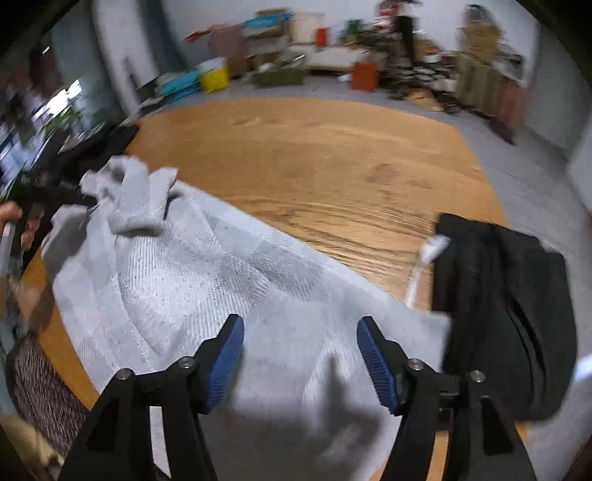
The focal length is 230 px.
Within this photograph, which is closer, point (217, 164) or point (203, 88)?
point (217, 164)

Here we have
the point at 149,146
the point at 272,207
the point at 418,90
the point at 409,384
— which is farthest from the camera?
the point at 418,90

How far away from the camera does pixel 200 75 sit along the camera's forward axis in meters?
1.706

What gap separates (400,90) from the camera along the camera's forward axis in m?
1.557

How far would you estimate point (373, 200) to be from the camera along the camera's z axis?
289mm

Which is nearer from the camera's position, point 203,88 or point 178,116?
point 178,116

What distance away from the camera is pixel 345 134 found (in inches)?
15.02

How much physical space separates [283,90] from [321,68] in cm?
62.6

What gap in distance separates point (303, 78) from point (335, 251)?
7.296 ft

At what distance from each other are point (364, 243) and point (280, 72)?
223.1cm

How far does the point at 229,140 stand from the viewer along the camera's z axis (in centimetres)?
38.2

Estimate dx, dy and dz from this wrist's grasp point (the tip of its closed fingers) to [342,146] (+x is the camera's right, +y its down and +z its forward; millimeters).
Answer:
(80, -230, 230)

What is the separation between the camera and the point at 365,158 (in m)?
0.340

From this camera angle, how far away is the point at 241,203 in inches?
11.41

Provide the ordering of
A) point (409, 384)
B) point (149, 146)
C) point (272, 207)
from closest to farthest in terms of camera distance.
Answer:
point (409, 384) → point (272, 207) → point (149, 146)

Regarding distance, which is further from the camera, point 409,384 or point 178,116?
point 178,116

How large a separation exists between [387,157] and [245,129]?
284 mm

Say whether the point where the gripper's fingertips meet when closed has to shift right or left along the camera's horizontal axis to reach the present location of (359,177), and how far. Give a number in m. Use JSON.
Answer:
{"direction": "right", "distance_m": 0.094}

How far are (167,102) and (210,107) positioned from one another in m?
2.360

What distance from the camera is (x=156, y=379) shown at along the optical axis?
66 millimetres

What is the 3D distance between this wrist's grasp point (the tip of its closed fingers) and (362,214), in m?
0.192

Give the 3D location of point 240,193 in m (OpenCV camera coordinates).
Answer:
(-0.078, -0.087, 0.301)

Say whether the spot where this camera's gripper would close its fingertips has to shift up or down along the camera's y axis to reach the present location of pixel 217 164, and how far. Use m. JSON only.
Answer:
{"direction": "up", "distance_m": 0.189}

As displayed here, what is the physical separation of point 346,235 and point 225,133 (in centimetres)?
33.9

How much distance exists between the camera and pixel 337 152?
1.148 feet

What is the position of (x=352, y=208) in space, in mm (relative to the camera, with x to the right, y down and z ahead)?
(74, -62, 282)

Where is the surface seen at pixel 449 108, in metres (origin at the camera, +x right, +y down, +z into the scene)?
(1.597, -1.533, 1.555)
